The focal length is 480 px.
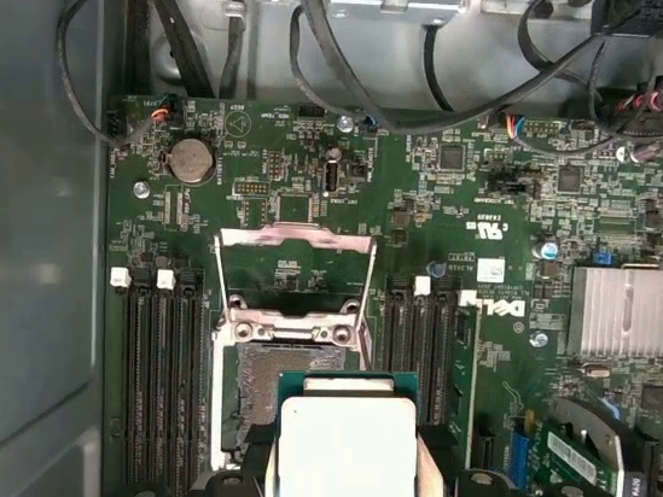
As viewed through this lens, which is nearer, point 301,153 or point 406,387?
point 406,387

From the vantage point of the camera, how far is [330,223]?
0.23 m

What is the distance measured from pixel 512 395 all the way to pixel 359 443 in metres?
0.13

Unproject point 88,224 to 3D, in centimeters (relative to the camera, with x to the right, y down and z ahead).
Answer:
(-11.0, -1.1, 21.4)

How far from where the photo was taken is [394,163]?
0.759 ft

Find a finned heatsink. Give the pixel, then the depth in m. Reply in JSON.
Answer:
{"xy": [620, 309], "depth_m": 0.228}

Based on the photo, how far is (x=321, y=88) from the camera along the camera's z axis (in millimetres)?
241

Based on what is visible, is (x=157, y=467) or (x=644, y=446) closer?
(x=644, y=446)

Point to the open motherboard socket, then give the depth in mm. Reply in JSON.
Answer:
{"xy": [261, 379], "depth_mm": 229}

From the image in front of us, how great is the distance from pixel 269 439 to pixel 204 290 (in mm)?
110

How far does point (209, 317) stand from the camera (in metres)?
0.23

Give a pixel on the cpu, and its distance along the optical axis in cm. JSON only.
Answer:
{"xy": [347, 459], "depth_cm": 14.2}

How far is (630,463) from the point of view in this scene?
0.17 meters

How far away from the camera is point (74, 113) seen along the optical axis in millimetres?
196

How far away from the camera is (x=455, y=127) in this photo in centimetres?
23.2

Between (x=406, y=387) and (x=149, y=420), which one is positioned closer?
(x=406, y=387)

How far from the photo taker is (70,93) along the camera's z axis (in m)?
0.18

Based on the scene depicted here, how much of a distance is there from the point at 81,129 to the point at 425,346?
184 mm

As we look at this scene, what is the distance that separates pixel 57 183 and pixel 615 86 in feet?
0.88

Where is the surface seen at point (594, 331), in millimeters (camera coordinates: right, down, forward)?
(126, 40, 228)
